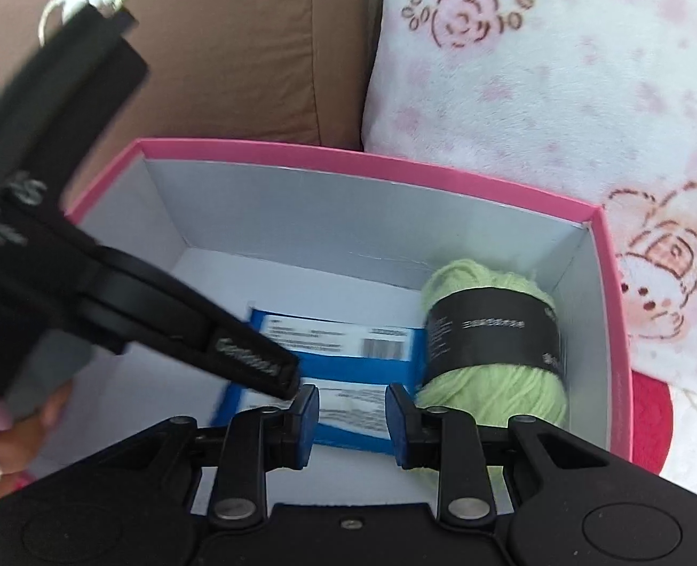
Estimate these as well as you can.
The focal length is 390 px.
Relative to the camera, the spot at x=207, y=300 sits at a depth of 102 mm.
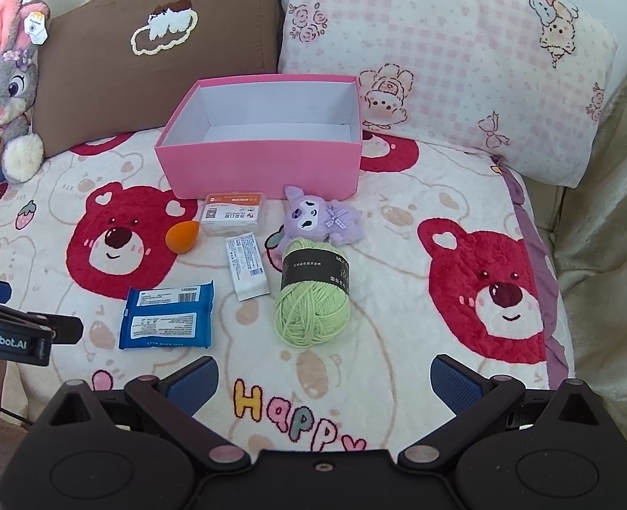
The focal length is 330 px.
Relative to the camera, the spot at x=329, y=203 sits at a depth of 444 mm.
